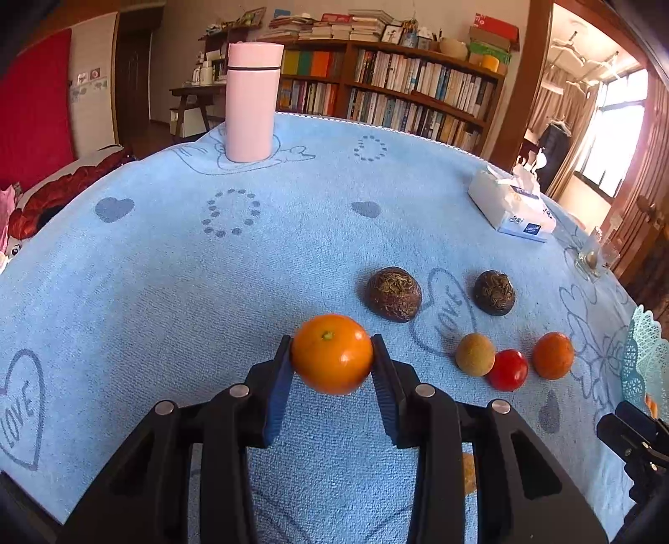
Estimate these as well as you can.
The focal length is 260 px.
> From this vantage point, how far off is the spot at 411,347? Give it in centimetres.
Roughly 15 centimetres from the viewpoint.
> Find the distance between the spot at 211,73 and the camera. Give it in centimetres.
I'd estimate 160 centimetres.
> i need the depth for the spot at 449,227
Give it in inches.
I'd estimate 10 inches.
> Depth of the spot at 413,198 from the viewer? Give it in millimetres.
Approximately 279 millimetres.
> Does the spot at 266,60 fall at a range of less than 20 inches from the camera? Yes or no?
Yes
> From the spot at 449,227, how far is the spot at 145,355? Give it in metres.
0.28 metres or so.
